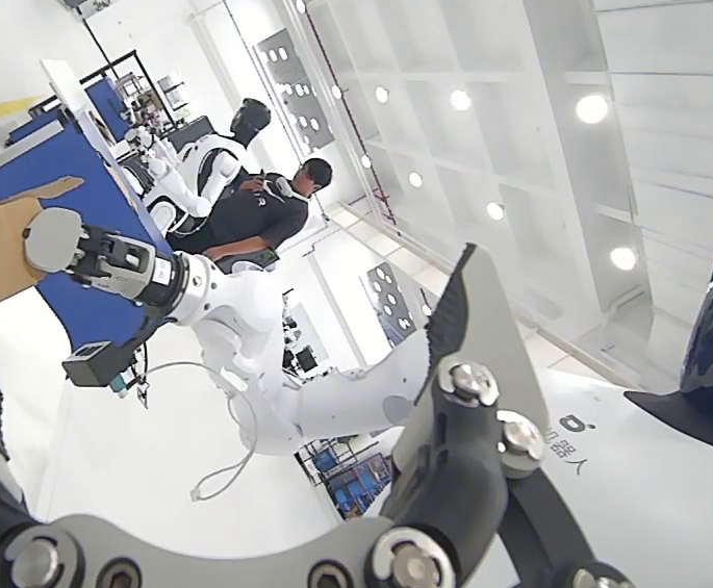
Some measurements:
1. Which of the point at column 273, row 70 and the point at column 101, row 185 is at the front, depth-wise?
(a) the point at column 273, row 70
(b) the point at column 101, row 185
(b) the point at column 101, row 185
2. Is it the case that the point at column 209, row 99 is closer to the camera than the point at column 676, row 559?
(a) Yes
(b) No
(b) No
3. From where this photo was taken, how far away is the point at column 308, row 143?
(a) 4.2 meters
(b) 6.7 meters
(b) 6.7 meters
